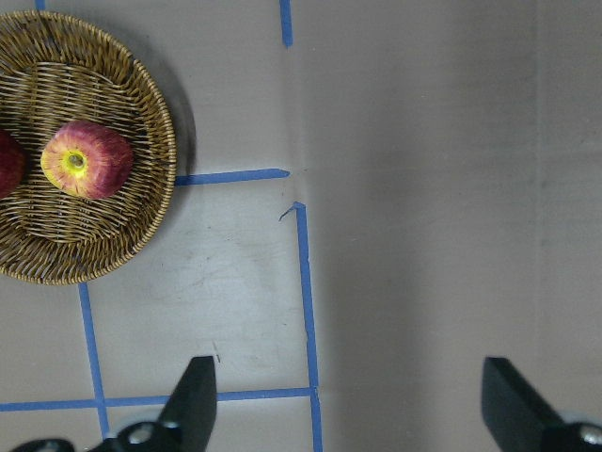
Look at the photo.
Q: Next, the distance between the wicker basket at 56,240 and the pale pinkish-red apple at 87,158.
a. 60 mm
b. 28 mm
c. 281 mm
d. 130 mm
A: d
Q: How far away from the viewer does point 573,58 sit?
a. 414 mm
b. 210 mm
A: a
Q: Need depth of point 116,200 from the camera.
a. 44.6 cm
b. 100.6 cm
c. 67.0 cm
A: a
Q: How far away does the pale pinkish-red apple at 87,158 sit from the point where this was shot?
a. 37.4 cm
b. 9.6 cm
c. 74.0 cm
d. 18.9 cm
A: a
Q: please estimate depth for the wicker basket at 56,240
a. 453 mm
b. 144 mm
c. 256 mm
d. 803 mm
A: a
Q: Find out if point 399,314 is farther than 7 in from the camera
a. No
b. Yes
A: b
